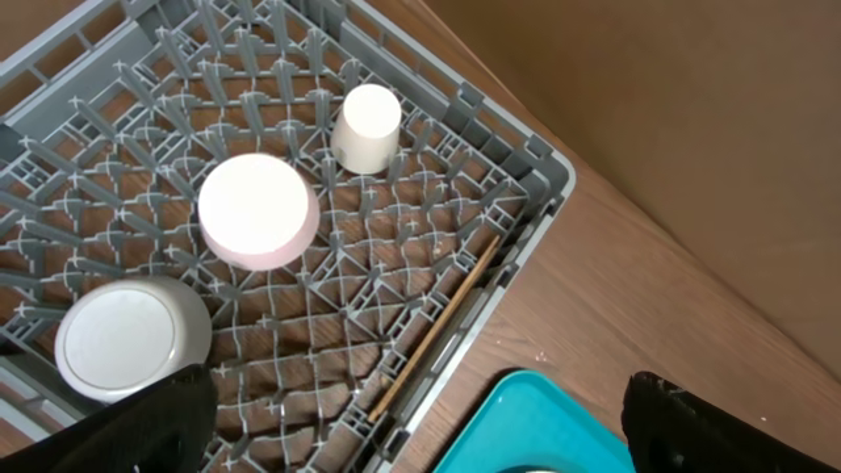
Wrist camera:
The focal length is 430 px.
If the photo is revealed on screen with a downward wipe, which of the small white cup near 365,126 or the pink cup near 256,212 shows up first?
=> the small white cup
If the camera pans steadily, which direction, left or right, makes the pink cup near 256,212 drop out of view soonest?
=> right
